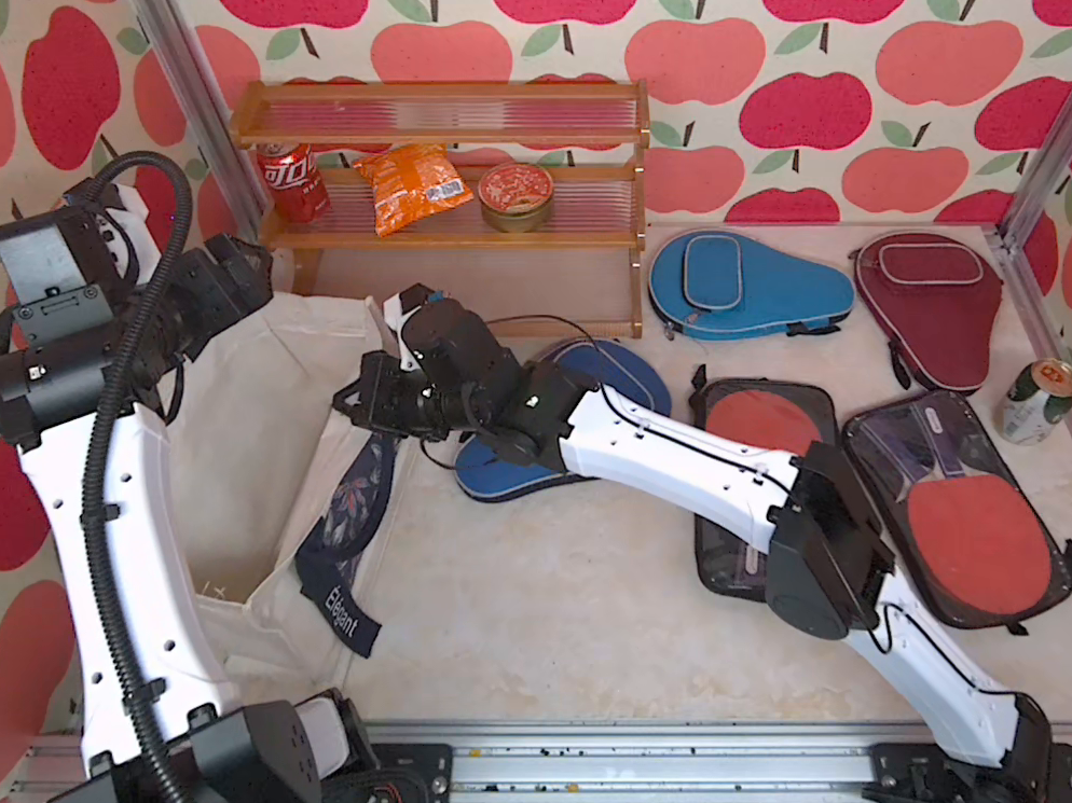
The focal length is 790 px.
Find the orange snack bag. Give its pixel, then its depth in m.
(411, 183), 1.006 m
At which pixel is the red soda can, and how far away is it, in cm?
(291, 175), 95.7 cm
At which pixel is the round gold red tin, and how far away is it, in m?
(513, 198), 1.003 m
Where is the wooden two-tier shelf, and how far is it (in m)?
(557, 166), 1.196 m
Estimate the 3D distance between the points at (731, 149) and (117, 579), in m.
0.958
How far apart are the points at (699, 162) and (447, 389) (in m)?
0.656
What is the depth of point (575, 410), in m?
0.631
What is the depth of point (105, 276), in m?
0.520
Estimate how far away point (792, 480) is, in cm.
56.4
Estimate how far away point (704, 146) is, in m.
1.168
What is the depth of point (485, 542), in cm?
91.4
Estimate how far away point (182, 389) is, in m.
0.607
